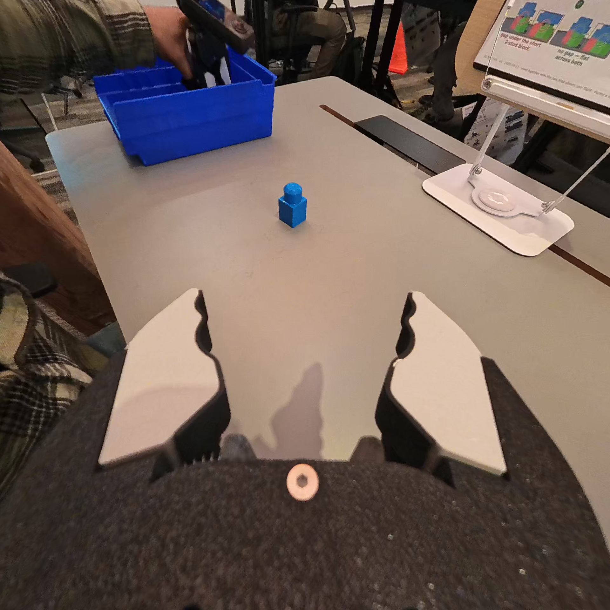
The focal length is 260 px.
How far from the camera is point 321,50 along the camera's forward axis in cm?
205.6

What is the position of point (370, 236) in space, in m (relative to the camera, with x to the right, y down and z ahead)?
(0.104, -0.108, 0.403)

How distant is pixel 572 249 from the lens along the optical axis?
0.408 meters

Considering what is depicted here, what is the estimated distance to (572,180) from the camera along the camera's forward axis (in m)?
0.838

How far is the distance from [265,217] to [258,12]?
44.83 inches

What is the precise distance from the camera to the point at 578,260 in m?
0.396

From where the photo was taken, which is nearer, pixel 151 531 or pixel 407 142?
pixel 151 531

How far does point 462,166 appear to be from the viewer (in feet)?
1.719

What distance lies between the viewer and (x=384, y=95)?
232.3 cm

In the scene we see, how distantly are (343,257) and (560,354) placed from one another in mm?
289

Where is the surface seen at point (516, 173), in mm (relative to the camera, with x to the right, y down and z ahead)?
(436, -270, 526)

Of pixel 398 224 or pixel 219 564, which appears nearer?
pixel 219 564

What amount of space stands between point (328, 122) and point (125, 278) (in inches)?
22.20

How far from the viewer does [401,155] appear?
0.551 metres

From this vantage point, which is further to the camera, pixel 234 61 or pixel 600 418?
pixel 234 61

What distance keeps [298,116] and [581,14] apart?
0.481 metres

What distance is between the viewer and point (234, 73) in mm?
582
